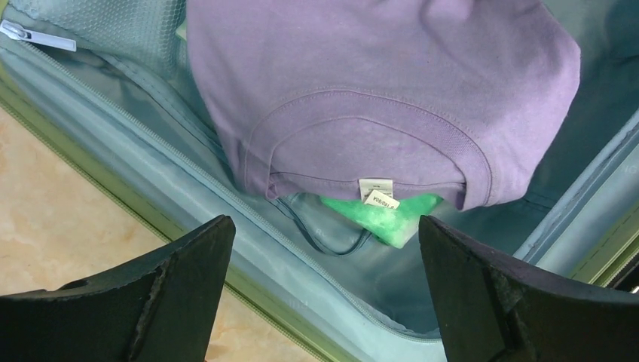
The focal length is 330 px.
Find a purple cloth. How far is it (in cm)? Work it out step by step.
Position in the image: (414, 92)
Edge pixels: (206, 104), (569, 104)
Size in the image = 569 − 206 = 363 px
Real size ≈ 25.2 cm
Distance = focal length × real size ÷ size in the image = 330 × 25.2 ÷ 363 = 22.9 cm
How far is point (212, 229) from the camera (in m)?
0.123
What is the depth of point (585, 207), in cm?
24.3
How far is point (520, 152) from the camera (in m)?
0.230
